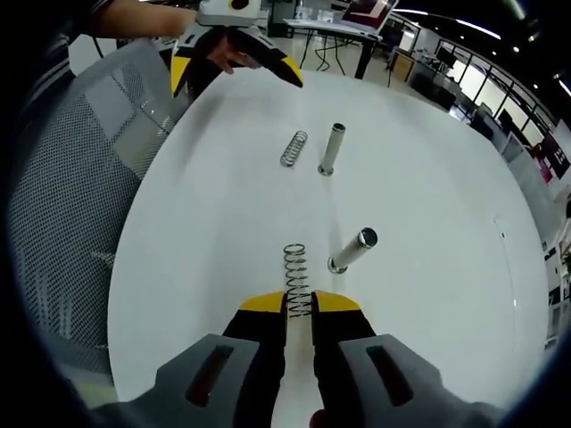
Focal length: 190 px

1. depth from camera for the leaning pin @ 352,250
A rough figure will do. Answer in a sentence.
Its depth is about 4 in.
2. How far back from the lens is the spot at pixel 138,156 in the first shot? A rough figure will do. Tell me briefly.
Roughly 7 in from the viewpoint.
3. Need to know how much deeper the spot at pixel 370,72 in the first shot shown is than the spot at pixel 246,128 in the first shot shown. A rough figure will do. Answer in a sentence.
The spot at pixel 370,72 in the first shot shown is 102 in farther back.
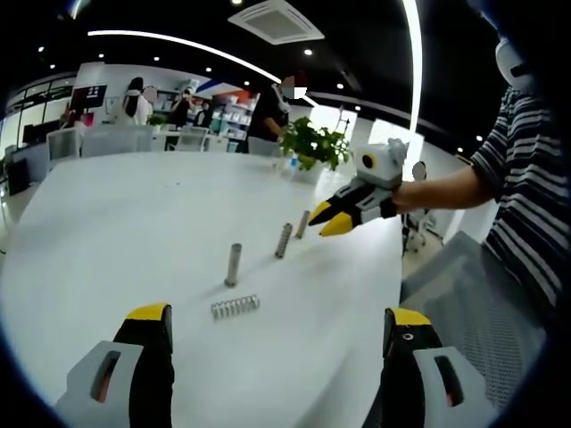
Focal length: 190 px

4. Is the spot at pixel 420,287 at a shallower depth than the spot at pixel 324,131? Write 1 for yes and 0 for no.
1
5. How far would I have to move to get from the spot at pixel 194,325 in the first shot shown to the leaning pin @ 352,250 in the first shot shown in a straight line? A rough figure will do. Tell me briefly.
Roughly 5 in in a straight line.
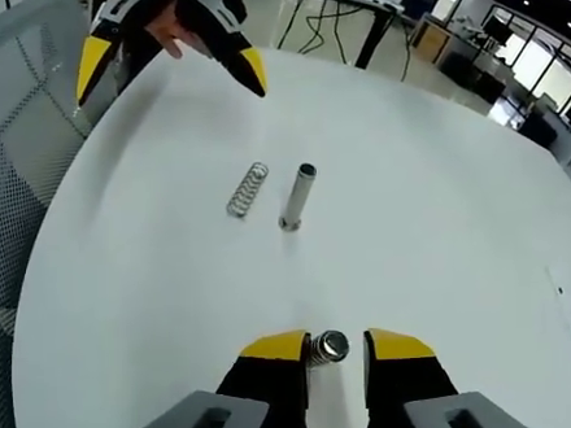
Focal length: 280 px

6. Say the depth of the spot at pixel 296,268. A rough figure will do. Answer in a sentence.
It's roughly 7 in from the lens.
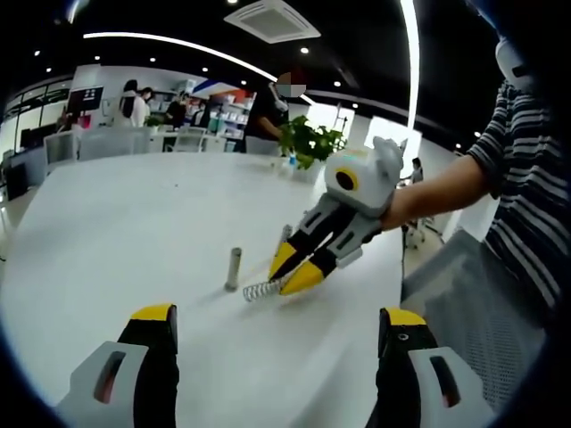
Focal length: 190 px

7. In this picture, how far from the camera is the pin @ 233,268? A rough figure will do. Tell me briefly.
Close to 8 in.
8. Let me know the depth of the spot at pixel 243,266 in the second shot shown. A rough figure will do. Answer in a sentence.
The camera is 10 in from the spot at pixel 243,266 in the second shot shown.
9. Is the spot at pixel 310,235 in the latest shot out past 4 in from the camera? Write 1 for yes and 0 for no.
1
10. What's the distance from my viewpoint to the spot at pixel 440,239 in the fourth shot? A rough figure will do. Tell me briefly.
Approximately 146 in.
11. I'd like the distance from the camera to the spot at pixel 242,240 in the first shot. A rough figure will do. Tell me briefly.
6 in, roughly.
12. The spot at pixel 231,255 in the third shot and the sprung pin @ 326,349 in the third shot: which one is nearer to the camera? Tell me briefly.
Looks like the sprung pin @ 326,349 in the third shot.
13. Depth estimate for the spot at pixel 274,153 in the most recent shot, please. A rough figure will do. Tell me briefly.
About 60 in.
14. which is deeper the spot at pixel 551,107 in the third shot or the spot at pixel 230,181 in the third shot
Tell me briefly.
Probably the spot at pixel 551,107 in the third shot.
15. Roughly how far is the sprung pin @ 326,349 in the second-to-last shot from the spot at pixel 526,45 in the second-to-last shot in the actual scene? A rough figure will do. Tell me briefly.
Roughly 241 in in a straight line.
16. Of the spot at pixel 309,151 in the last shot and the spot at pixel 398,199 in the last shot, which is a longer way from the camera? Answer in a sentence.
I think the spot at pixel 309,151 in the last shot.
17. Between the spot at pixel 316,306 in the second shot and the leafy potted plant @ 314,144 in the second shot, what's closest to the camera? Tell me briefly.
Closer: the spot at pixel 316,306 in the second shot
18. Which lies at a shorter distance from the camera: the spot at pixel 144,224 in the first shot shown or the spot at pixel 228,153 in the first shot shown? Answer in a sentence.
The spot at pixel 144,224 in the first shot shown is closer to the camera.
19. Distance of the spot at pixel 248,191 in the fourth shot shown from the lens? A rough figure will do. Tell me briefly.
22 in from the camera.
